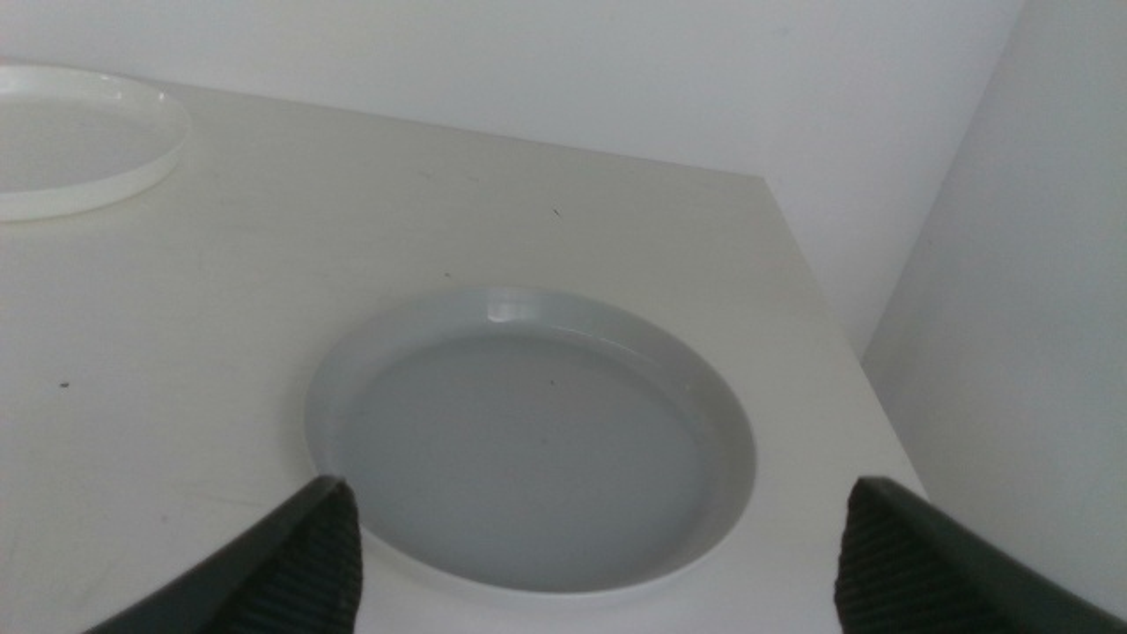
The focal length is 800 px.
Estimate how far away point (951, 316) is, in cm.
62.8
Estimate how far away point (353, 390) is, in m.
0.346
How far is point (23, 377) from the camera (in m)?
0.326
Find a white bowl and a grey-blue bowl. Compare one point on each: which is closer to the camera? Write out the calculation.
White bowl: pixel (80, 136), depth ~ 50.4 cm
Grey-blue bowl: pixel (534, 437), depth ~ 34.2 cm
Compare the depths: 34.2 < 50.4
Answer: grey-blue bowl
